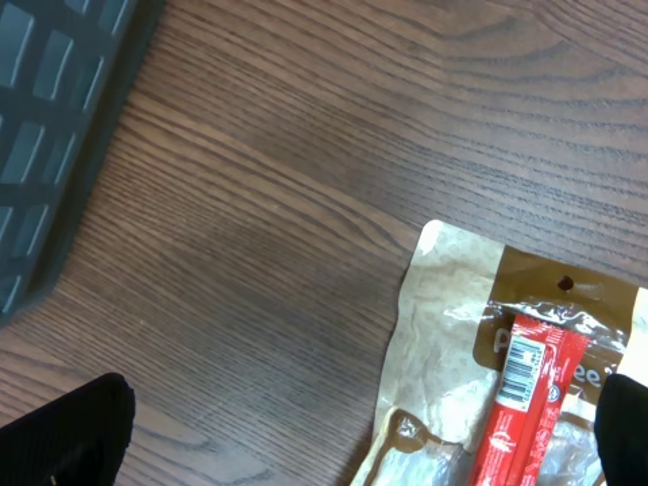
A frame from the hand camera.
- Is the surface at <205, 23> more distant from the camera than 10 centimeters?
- yes
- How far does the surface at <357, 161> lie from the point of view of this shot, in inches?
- ~9.3 inches
